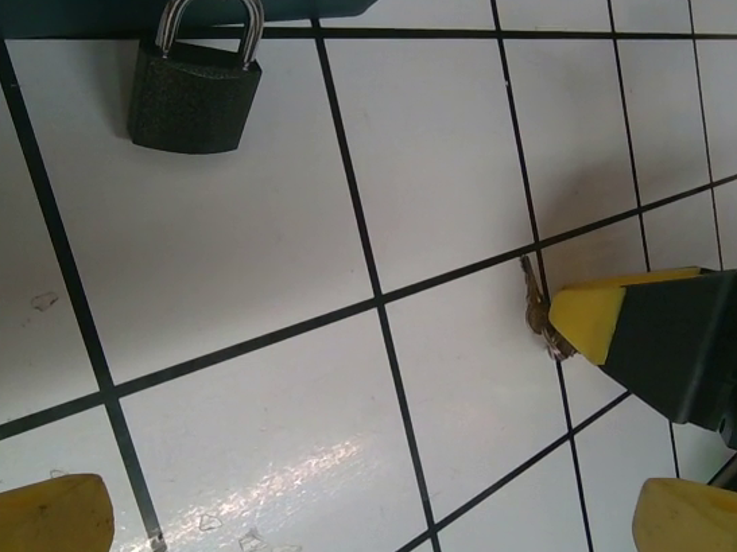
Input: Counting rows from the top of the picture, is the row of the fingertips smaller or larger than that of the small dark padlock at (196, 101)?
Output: larger
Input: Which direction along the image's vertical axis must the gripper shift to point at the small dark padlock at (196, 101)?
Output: up
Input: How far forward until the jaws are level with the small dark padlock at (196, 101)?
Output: approximately 8.5 cm
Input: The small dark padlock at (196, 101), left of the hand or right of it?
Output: left
